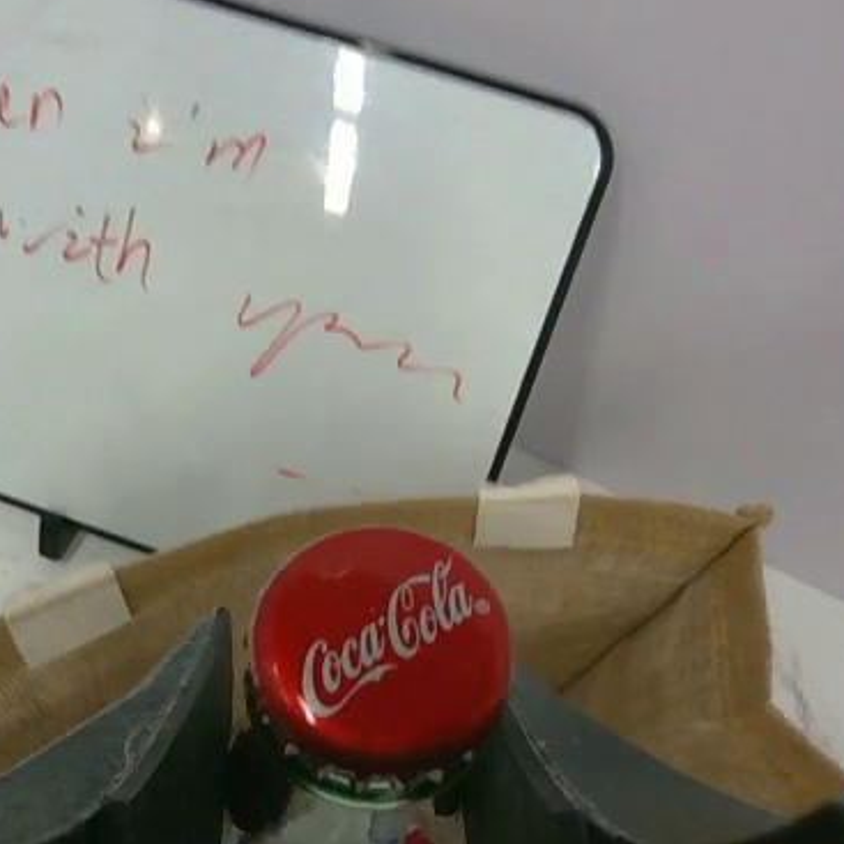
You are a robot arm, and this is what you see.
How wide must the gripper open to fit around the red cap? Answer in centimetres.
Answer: 3.1 centimeters
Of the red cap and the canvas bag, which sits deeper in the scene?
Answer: the canvas bag
